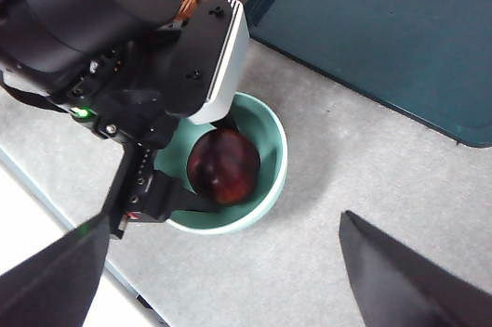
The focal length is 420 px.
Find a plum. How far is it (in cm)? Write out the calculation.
Pixel: (222, 165)
Edge pixels: (192, 148), (257, 183)
Apparent size = √((257 - 192)² + (183 - 148)²) = 74 px
Physical size ≈ 5.7 cm
Depth = focal length × physical size / apparent size = 420 × 5.7 / 74 = 32.4 cm
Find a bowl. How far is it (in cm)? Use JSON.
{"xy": [275, 146], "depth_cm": 32.8}
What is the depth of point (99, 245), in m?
0.114
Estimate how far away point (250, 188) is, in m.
0.324
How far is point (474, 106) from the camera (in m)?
0.331
